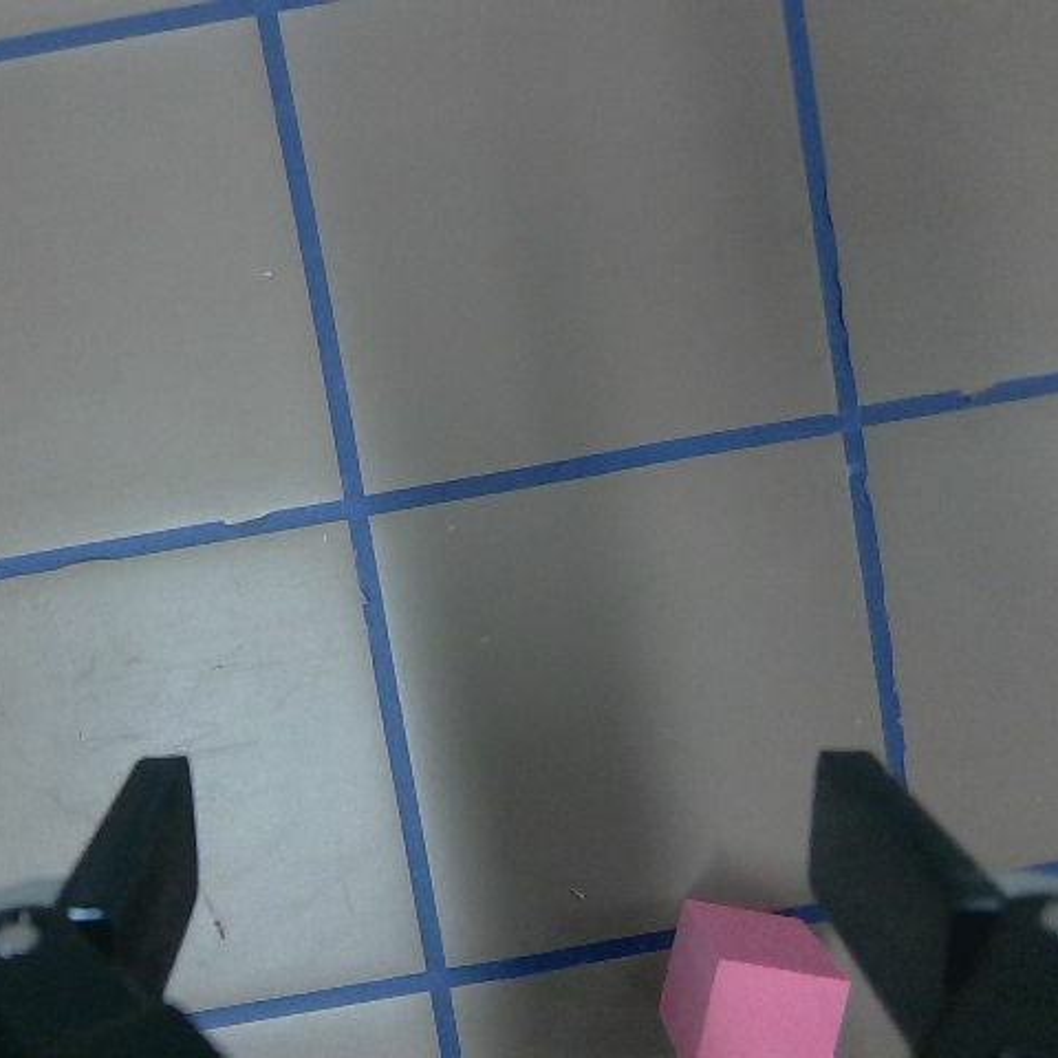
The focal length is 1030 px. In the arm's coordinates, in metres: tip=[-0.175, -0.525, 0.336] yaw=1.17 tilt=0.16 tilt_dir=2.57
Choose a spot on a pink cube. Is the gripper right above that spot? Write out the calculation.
Pink cube: at (754, 990)
Spot straight below the gripper: (450, 572)
Error right in the image ≈ 0.128 m
Error up in the image ≈ -0.180 m
Image right, in the arm's axes = (cos(yaw), sin(yaw)) = (cos(1.17), sin(1.17)) = (0.390, 0.921)
Image up, in the arm's axes = (-sin(yaw), cos(yaw)) = (-0.921, 0.390)
Move = error right * image right + error up * image up = 0.128 * (0.390, 0.921) + (-0.180) * (-0.921, 0.390) = (0.216, 0.048) m
Goal = tip + move = (-0.175, -0.525) + (0.216, 0.048) = (0.041, -0.477) m
Length of the move = sqrt(0.216^2 + 0.048^2) = 0.221 m
Lined up (within 0.02 m)? 0.221 >= 0.02, so no
